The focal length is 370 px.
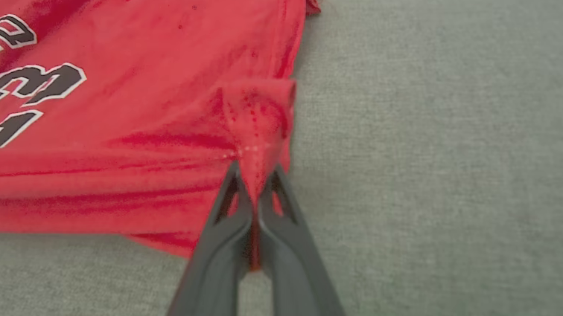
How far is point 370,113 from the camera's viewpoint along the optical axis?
0.642 ft

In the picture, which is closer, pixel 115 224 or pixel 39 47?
pixel 115 224

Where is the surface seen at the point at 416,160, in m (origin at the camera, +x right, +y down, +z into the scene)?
(0.063, 0.001, 0.176)

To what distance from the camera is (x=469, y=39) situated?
9.12 inches

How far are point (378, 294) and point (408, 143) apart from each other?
0.247 feet

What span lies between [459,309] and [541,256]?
0.041m

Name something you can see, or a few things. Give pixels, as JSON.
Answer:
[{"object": "fabric", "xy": [254, 178]}]

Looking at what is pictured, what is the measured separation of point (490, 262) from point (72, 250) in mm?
174

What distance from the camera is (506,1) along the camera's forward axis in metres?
0.259

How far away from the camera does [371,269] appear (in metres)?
0.147

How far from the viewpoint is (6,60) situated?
0.252m

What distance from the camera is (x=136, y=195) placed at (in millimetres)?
149

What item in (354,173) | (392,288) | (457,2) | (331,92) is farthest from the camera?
(457,2)

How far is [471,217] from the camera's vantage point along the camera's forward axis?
15.8cm

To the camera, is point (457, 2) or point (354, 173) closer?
point (354, 173)

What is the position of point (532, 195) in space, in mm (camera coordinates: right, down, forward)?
(108, 16, 163)

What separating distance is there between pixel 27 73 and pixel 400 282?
0.874 ft

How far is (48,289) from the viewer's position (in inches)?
5.77
